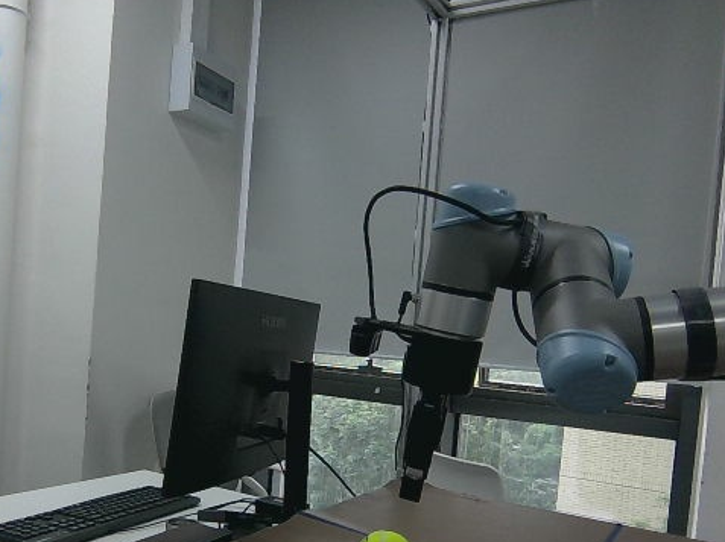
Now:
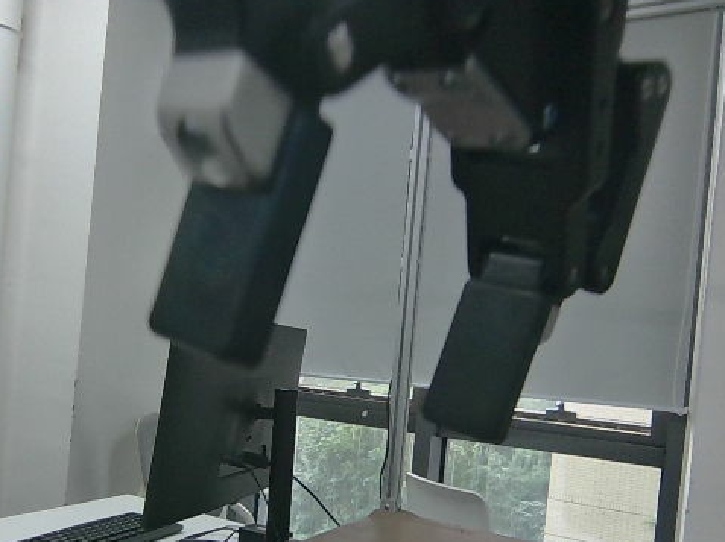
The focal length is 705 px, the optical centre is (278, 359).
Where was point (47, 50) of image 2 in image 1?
[55, 29]
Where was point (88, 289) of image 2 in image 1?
[101, 268]
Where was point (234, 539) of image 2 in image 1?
[251, 510]
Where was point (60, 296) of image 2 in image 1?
[72, 276]
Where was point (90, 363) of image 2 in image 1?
[103, 343]
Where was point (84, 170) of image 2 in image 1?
[94, 150]
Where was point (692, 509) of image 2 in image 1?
[706, 481]
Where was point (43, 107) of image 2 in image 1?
[52, 86]
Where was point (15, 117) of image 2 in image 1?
[25, 98]
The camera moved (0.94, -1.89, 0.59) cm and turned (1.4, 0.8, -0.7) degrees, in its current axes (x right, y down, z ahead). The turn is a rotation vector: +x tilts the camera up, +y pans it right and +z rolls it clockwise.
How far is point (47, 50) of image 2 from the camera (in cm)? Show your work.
Match in image 1: (55, 29)
Lens distortion: small
Without the rotation = (55, 29) rotated by (-1.4, -0.8, 0.7) degrees = (51, 46)
Disparity in x = 51 − 47 = 4 px, too small to triangulate
Estimated depth ≈ 230.2 cm
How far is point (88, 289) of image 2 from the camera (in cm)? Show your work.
Match in image 1: (101, 268)
Lens distortion: small
Without the rotation = (101, 268) rotated by (-1.4, -0.8, 0.7) degrees = (92, 283)
Disparity in y = 283 − 289 = -6 px, too small to triangulate
Estimated depth ≈ 221.5 cm
